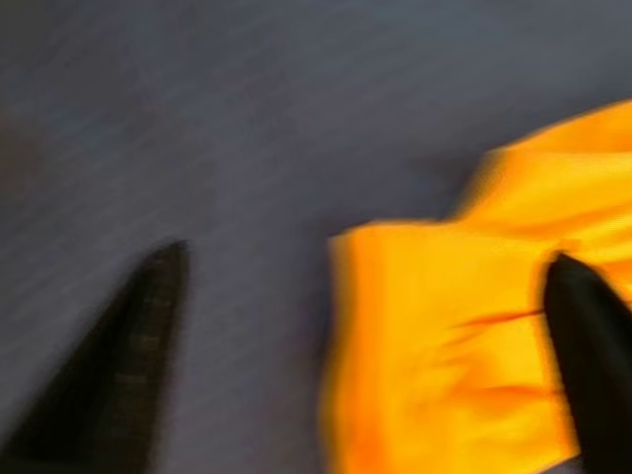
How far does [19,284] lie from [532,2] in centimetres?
18.9

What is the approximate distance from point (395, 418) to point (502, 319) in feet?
0.171

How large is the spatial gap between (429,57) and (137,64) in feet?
0.298

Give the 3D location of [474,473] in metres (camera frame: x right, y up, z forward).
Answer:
(0.054, -0.081, 0.223)

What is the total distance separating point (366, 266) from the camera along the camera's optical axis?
0.673 ft

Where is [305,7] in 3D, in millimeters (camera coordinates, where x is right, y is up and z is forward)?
(-4, 68, 206)

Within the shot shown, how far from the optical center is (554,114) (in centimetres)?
23.6

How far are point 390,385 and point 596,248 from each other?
9.9 cm

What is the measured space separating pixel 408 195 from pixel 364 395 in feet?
0.212

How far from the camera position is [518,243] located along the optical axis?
225mm

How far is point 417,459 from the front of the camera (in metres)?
0.212

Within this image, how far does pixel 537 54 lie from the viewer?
23.4 cm

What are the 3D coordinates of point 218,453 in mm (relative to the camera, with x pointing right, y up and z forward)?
(-29, -65, 193)

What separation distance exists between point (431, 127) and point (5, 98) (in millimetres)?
129

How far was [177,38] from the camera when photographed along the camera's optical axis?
0.195 m

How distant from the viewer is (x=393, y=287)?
207mm

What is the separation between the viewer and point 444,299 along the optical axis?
0.214 meters

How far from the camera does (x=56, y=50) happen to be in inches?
7.60
